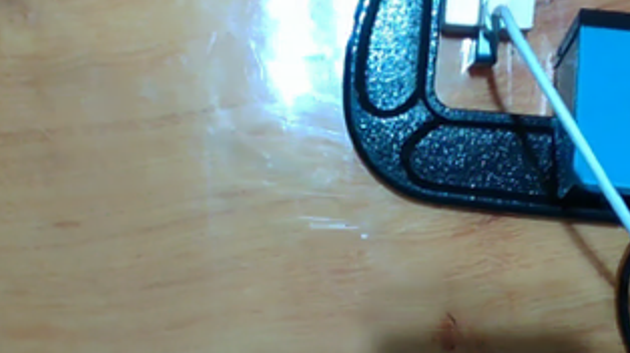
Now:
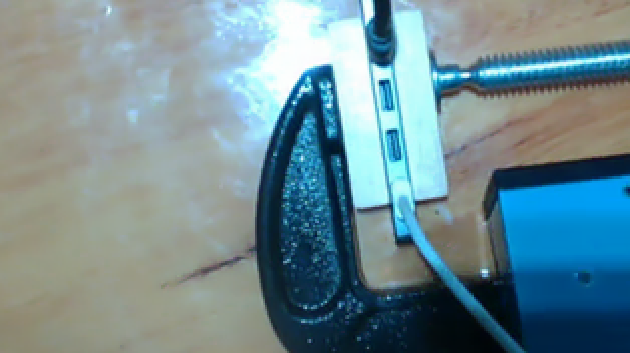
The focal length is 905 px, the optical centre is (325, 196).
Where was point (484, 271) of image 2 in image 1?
[542, 112]
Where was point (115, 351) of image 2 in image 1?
[197, 113]
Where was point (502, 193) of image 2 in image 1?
[584, 30]
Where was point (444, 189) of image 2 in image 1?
[529, 25]
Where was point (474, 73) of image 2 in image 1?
out of view
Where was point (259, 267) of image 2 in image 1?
[345, 61]
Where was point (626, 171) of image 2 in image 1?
out of view
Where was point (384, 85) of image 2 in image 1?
out of view
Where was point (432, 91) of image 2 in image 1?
out of view
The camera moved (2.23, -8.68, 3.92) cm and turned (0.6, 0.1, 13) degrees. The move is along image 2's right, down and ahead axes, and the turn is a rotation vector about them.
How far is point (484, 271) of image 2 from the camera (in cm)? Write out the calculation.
Same point in image 1: (542, 112)
Lens distortion: small
Without the rotation = (542, 112) rotated by (-0.6, -0.1, -13) degrees = (517, 75)
Parallax in y = 75 - 271 = -196 px
Pixels from centre = 75 - 196 = -121 px
Depth = (focal length * move down - pixels from centre * move ahead) / parallax = (905 * (-8.68) - (-121) * 3.92) / (-196) = (-7855.4 - (-474.32)) / (-196) = -7381.08 / (-196) = 37.7 cm
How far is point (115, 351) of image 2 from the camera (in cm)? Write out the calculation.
Same point in image 1: (197, 113)
Lens distortion: small
Without the rotation = (197, 113) rotated by (-0.6, -0.1, -13) degrees = (181, 154)
Parallax in y = 154 - 351 = -197 px
Pixels from centre = 154 - 196 = -42 px
Depth = (focal length * move down - pixels from centre * move ahead) / parallax = (905 * (-8.68) - (-42) * 3.92) / (-197) = (-7855.4 - (-164.64)) / (-197) = -7690.76 / (-197) = 39.0 cm
